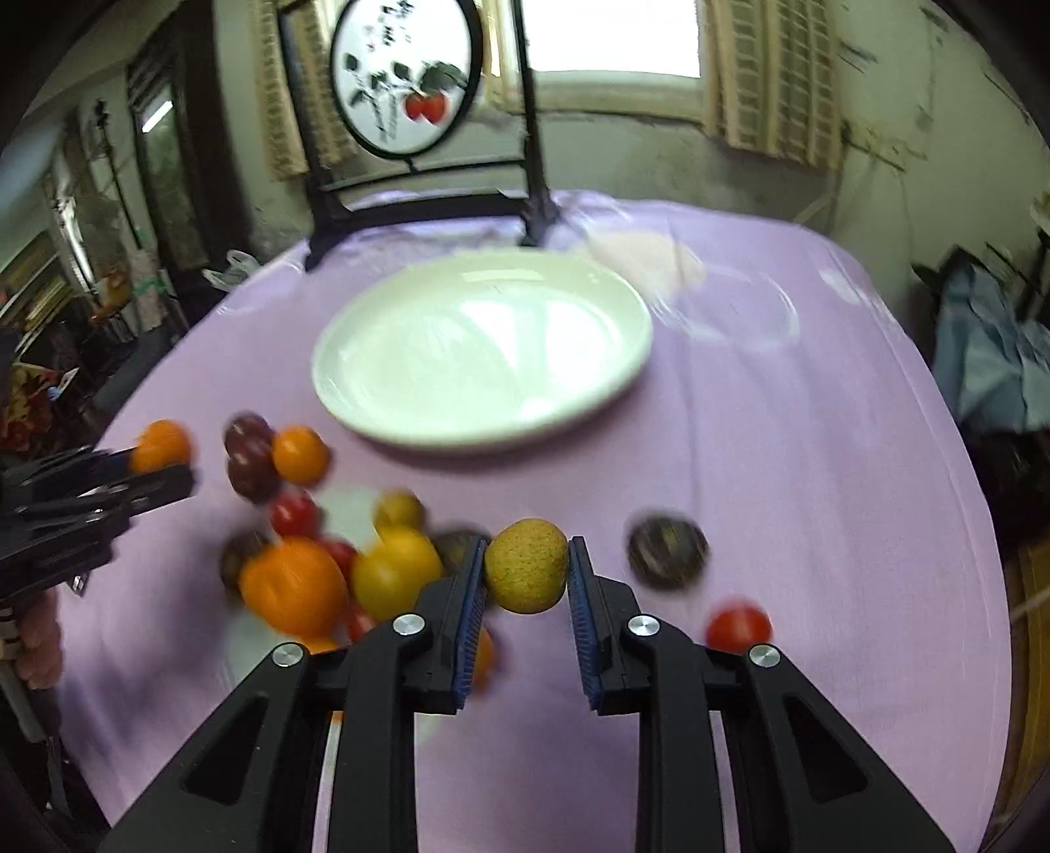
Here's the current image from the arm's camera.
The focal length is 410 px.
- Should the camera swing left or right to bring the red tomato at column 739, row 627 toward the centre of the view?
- right
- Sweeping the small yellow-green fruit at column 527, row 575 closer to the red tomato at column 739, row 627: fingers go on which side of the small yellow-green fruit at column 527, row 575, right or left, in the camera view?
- left
